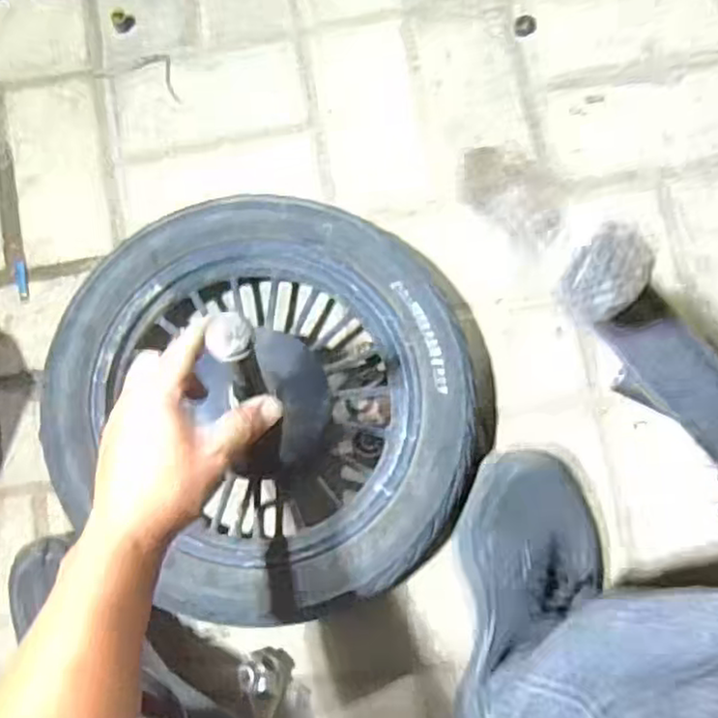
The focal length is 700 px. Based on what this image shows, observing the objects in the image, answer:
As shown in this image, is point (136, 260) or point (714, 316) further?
point (714, 316)

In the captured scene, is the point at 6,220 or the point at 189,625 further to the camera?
the point at 6,220

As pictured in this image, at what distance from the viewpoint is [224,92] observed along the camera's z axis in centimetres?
69.0

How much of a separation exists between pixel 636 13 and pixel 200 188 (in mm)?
449

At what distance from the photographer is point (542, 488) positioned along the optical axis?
57.5 centimetres

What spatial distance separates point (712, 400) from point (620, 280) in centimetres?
11.2

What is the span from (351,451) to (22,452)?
298 millimetres

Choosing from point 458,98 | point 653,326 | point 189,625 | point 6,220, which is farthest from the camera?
point 458,98

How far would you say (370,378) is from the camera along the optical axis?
627 millimetres

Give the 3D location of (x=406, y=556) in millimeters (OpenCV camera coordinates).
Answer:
(36, 155, 542)

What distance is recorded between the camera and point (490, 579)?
0.54 meters

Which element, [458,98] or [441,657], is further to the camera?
[458,98]

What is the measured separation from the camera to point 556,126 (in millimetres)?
711

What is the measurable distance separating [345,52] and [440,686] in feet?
1.93

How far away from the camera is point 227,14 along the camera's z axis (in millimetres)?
708

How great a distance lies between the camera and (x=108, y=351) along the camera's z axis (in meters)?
0.56

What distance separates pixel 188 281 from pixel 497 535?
1.076ft

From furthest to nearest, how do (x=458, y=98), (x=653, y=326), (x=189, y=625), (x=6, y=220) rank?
(x=458, y=98), (x=6, y=220), (x=189, y=625), (x=653, y=326)

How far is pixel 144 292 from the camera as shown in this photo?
0.58 m

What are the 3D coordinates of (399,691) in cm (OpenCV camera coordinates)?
(3.4, 28.0, 57.2)

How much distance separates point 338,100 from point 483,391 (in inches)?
12.19

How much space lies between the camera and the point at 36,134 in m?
0.67

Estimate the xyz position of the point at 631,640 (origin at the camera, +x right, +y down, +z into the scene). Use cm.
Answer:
(13.3, 14.0, 35.3)
